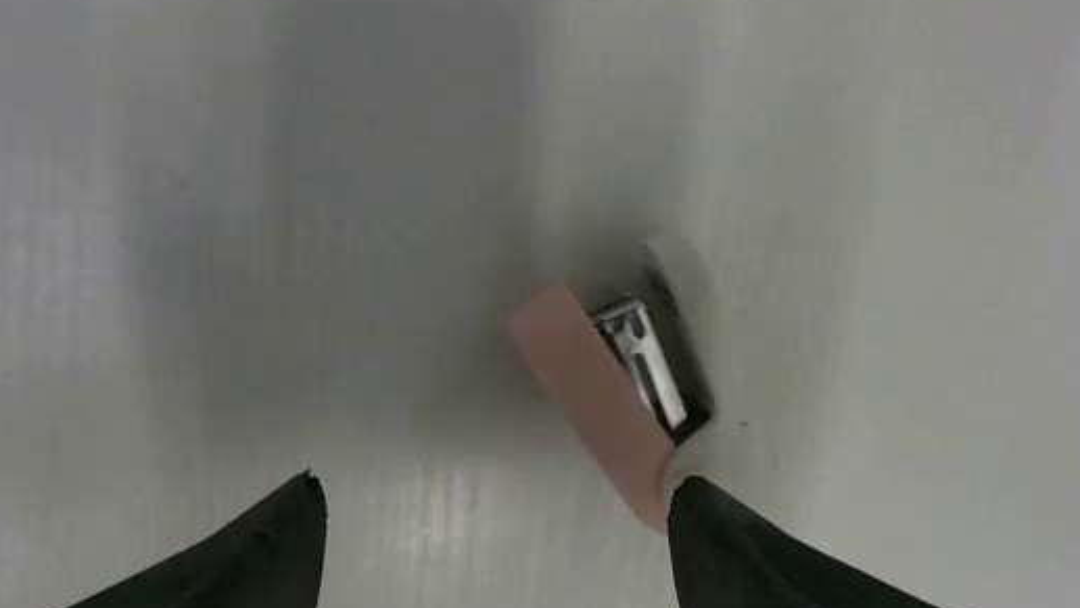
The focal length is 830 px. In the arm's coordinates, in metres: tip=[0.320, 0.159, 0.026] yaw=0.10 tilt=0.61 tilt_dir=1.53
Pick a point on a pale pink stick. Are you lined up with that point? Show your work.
Pale pink stick: at (565, 349)
Going straight down, the gripper lands at: (478, 421)
Error right in the image ≈ 0.016 m
Error up in the image ≈ 0.021 m
Image right, in the arm's axes = (cos(yaw), sin(yaw)) = (cos(0.10), sin(0.10)) = (0.995, 0.100)
Image up, in the arm's axes = (-sin(yaw), cos(yaw)) = (-0.100, 0.995)
Move = error right · image right + error up · image up = 0.016 · (0.995, 0.100) + 0.021 · (-0.100, 0.995) = (0.014, 0.022) m
New position = tip + move = (0.320, 0.159) + (0.014, 0.022) = (0.334, 0.181) m
Distance to move = √(0.014² + 0.022²) = 0.026 m
Lined up (within 0.02 m)? 0.026 ≥ 0.02, so no
